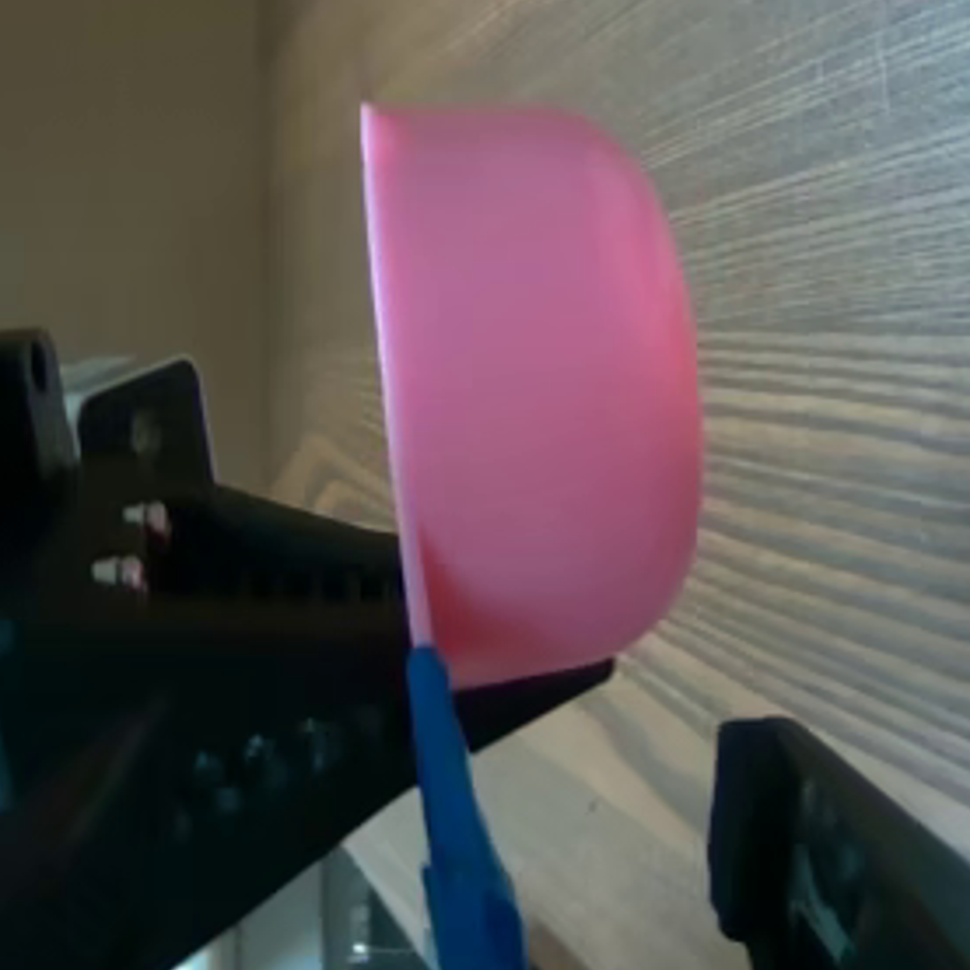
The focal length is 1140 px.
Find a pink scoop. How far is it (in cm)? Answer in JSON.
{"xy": [537, 351], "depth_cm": 12.0}
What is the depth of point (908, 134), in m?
0.239
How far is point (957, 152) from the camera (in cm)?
22.6
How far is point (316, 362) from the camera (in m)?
0.708
